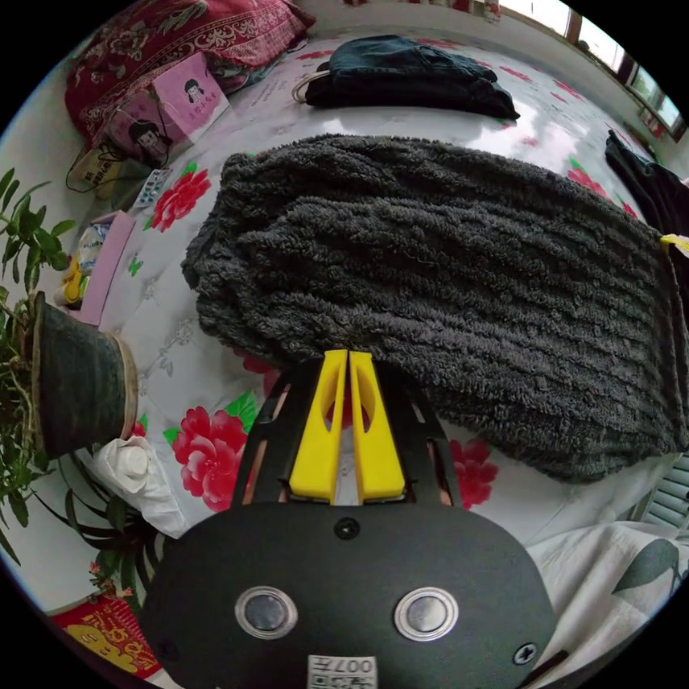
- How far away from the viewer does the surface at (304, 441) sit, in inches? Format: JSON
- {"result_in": 2.8}
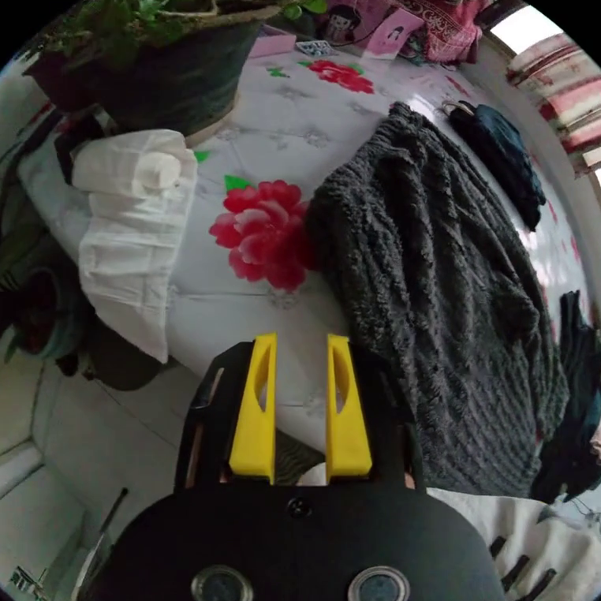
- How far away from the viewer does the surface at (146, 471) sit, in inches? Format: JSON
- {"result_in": 25.0}
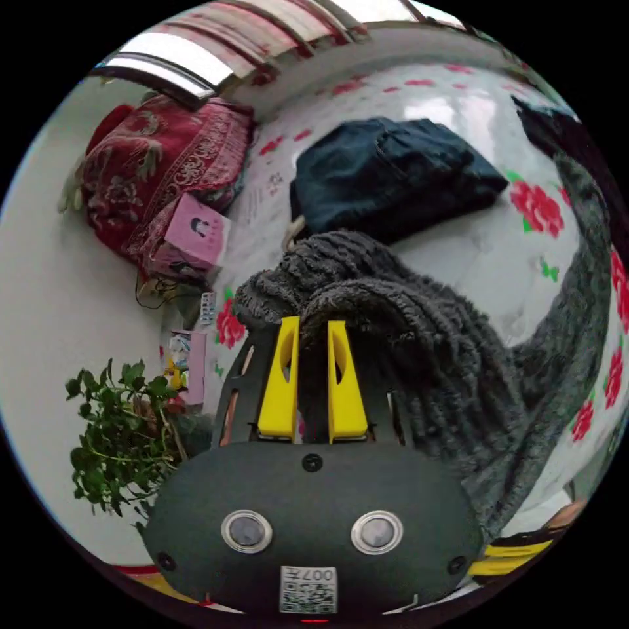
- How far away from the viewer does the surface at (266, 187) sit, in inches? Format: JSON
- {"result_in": 18.2}
